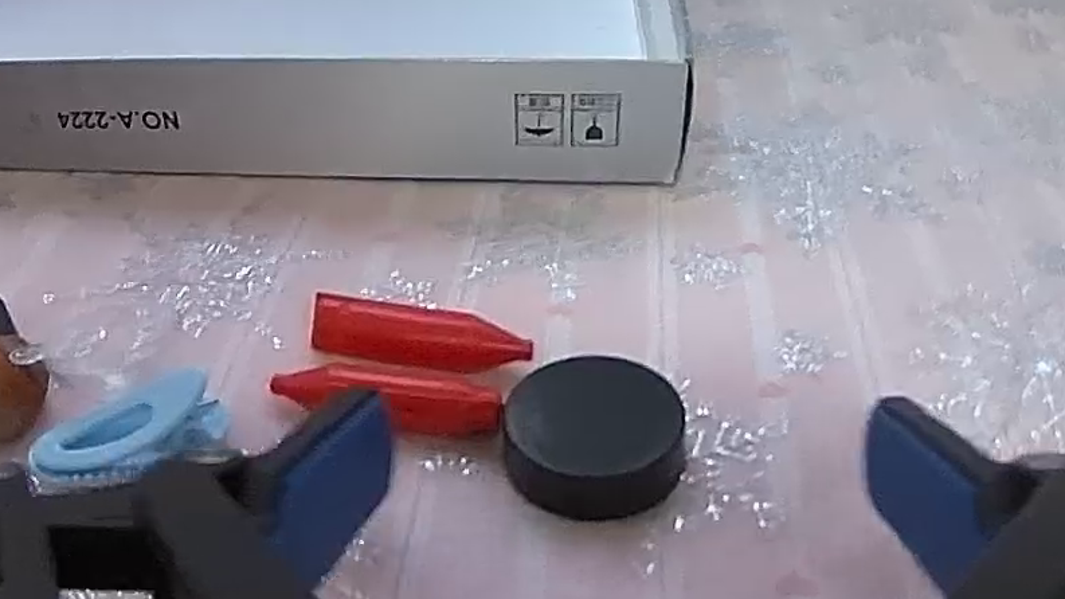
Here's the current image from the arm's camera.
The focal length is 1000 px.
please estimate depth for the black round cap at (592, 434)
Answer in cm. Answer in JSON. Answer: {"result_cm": 17.3}
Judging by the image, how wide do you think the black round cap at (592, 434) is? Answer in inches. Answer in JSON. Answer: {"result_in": 1.3}
